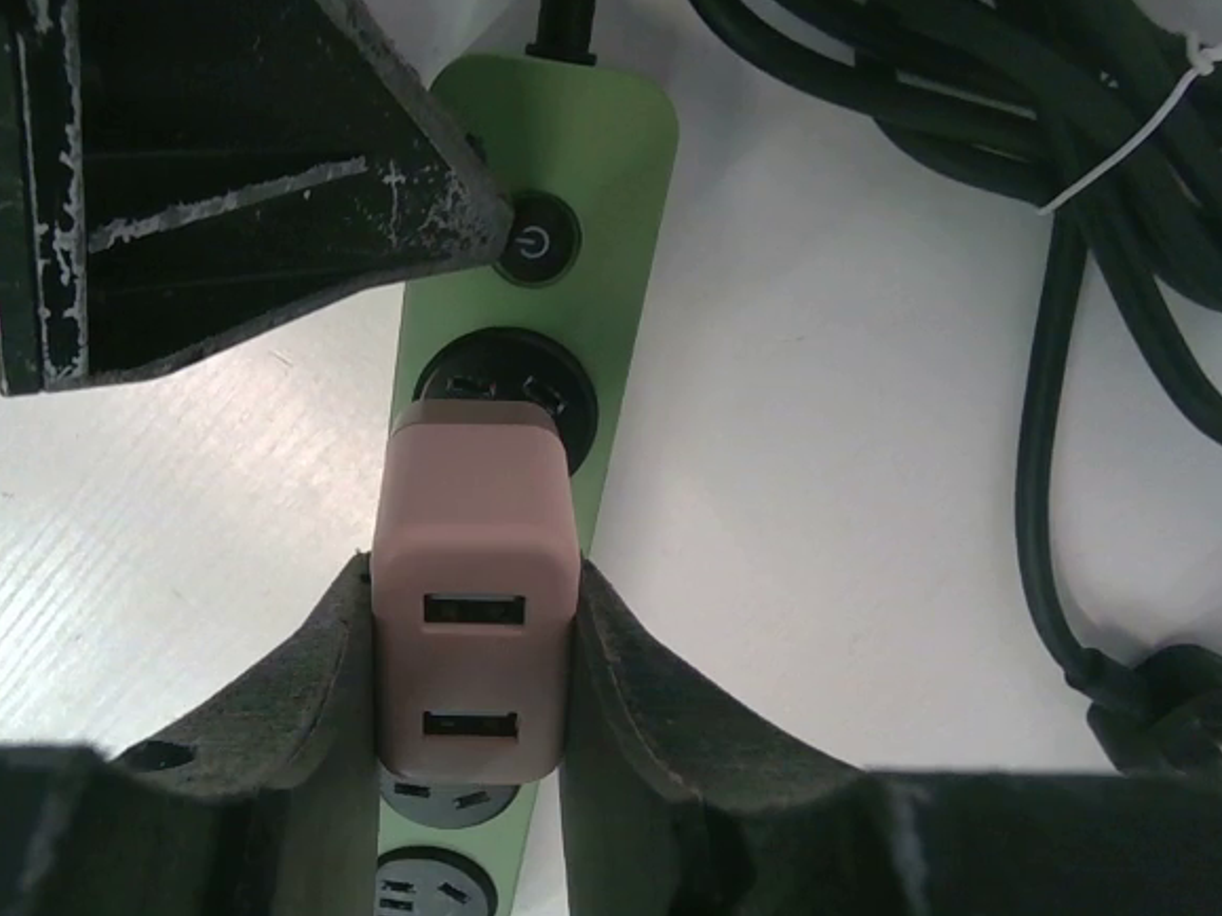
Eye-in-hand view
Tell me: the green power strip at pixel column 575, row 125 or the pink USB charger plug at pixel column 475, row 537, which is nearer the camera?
the pink USB charger plug
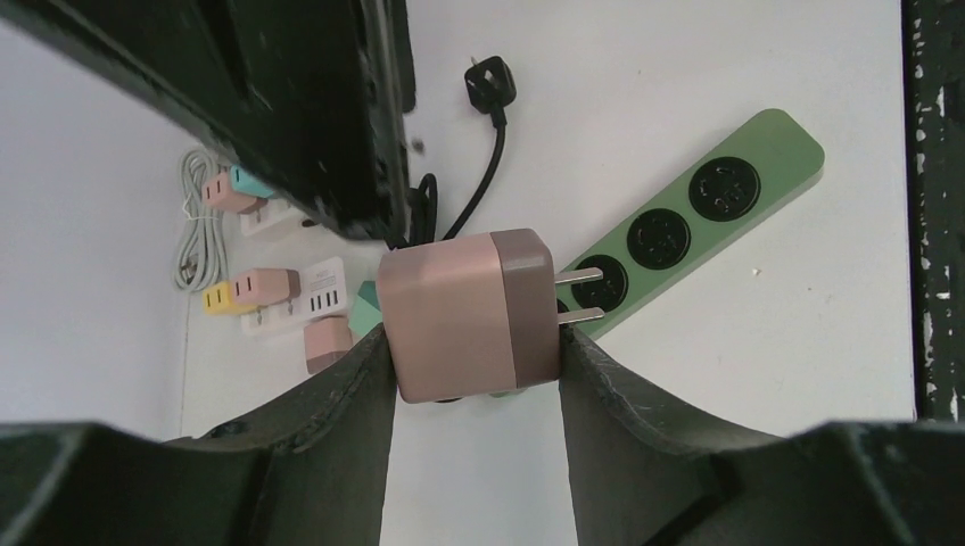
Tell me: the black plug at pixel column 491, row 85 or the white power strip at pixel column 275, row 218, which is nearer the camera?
the black plug
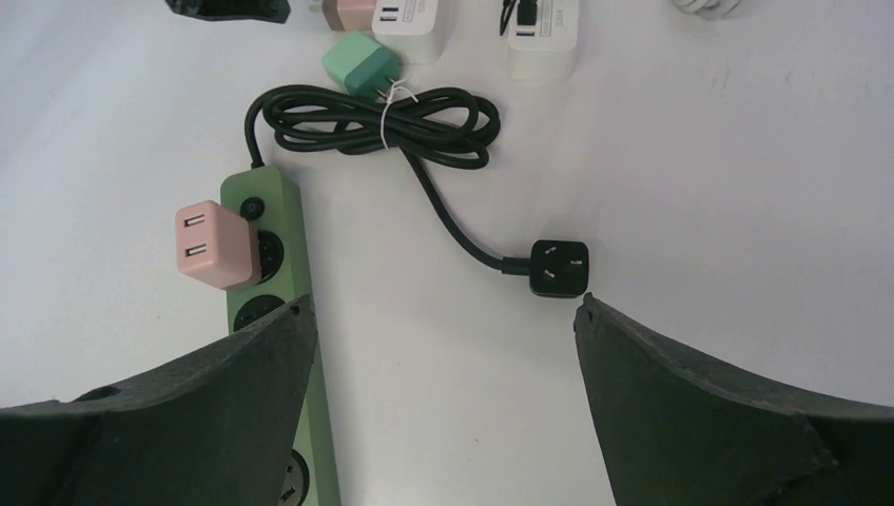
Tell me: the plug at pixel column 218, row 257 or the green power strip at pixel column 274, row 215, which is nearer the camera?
the plug
